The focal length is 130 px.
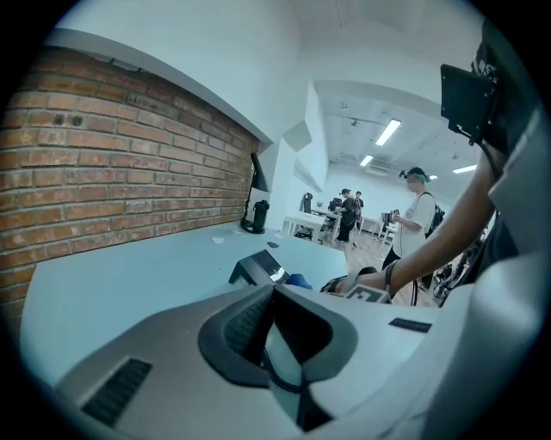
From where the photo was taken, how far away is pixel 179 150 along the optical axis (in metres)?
0.48

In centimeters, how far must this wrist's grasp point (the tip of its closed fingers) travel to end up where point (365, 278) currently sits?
18.5

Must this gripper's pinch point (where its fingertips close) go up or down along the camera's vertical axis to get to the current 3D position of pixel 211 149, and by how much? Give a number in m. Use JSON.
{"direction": "up", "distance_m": 0.439}

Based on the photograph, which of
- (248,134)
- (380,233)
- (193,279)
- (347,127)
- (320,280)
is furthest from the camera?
(380,233)

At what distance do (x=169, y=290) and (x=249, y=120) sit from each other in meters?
0.85

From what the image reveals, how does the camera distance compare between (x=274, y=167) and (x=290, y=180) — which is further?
(x=290, y=180)

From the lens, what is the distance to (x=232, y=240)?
64.9cm

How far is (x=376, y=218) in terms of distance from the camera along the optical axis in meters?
5.27

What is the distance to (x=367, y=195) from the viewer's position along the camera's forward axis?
17.340 feet

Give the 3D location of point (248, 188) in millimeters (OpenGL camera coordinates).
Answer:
(-227, 252, -1048)

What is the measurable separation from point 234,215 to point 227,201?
0.462ft

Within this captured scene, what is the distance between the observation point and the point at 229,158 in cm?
77.1

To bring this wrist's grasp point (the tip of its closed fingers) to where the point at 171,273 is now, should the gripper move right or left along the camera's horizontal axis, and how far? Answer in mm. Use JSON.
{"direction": "left", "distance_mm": 322}

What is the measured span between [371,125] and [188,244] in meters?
4.67

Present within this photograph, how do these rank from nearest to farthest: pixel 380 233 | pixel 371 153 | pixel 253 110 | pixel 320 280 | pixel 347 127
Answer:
1. pixel 320 280
2. pixel 253 110
3. pixel 347 127
4. pixel 371 153
5. pixel 380 233

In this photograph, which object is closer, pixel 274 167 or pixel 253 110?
pixel 253 110

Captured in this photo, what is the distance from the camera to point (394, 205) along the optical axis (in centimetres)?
491.2

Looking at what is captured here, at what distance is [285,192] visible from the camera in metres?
1.26

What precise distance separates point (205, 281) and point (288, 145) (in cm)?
117.2

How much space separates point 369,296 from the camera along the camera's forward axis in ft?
0.46

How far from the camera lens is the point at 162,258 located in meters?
0.36

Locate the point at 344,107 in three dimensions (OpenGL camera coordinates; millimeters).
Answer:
(1722, 2787, -2425)

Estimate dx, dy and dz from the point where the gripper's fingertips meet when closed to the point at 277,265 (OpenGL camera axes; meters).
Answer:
(-0.002, -0.089, -0.275)

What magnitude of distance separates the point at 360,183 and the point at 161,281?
22.430 ft

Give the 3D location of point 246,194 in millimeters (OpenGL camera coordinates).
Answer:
(-240, 202, -1047)

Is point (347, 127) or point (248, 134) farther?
point (347, 127)

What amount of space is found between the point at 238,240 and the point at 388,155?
246.67 inches
